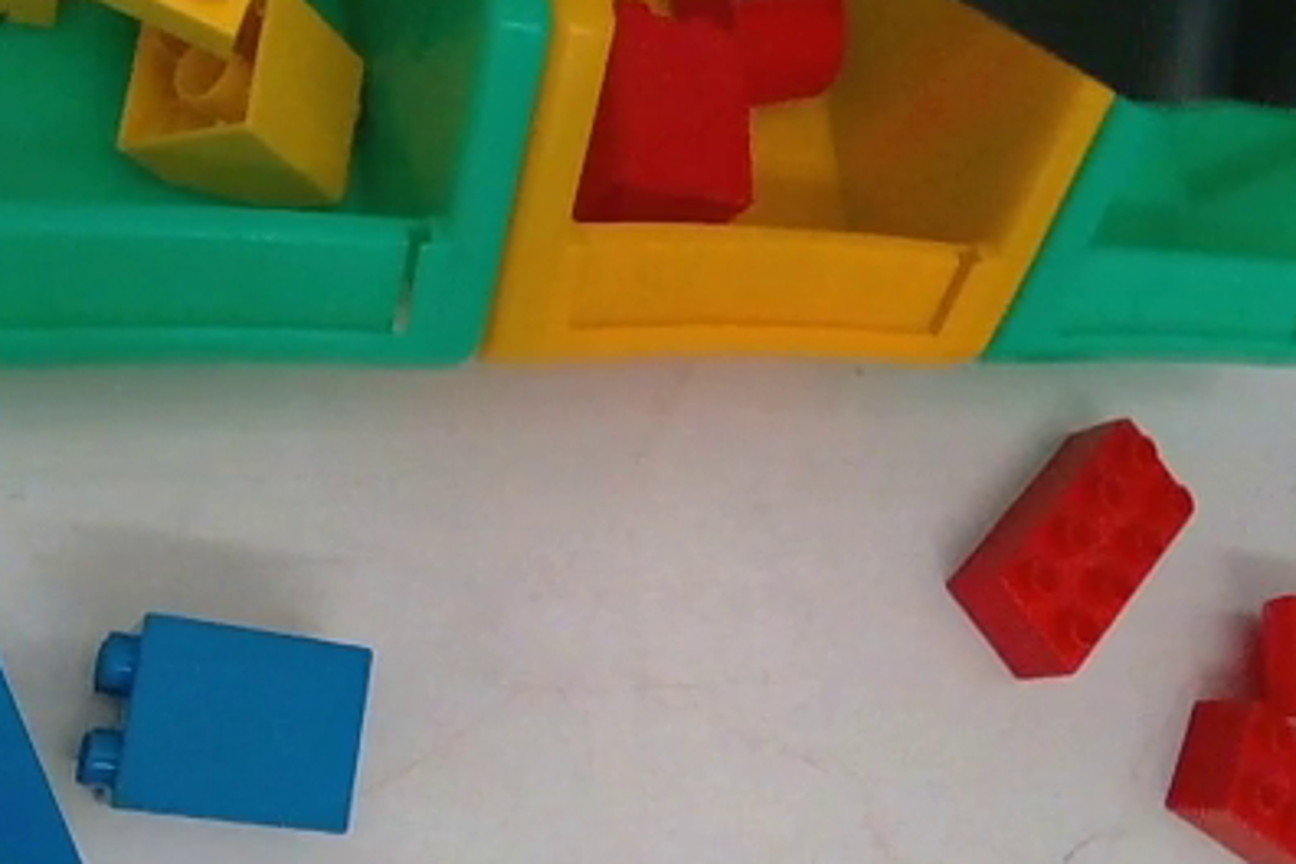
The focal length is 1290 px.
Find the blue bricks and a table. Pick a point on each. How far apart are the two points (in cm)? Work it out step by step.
Blue bricks: at (227, 724), depth ≈ 21.0 cm
Table: at (777, 852), depth ≈ 28.4 cm
Gap across the image ≈ 10.8 cm
Depth gap = 28.4 − 21.0 = 7.4 cm
Total distance = √(gap across the image² + depth gap²) = √(10.8² + 7.4²) = 13.1 cm
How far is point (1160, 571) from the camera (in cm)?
34.6
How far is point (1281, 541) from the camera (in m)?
0.368
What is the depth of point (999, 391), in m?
0.332
